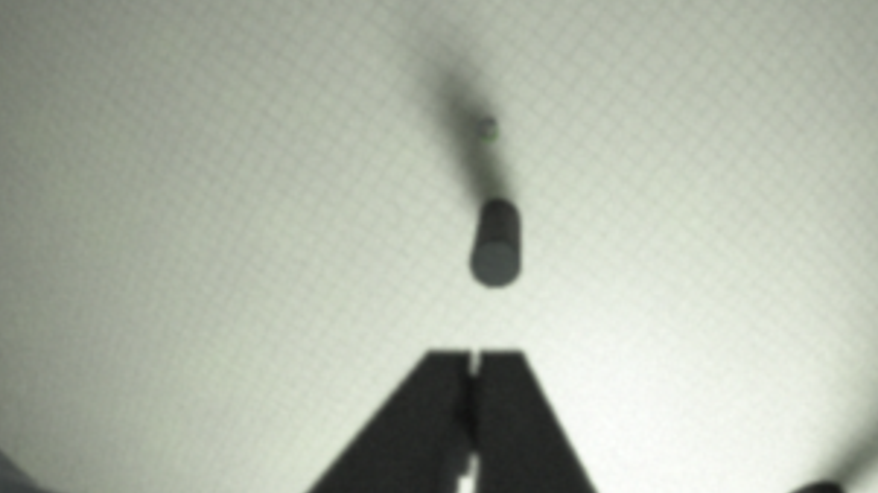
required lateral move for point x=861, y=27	Right
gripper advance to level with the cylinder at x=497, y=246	15 cm
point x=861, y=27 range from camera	30 cm
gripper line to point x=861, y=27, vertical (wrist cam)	Up 7 cm
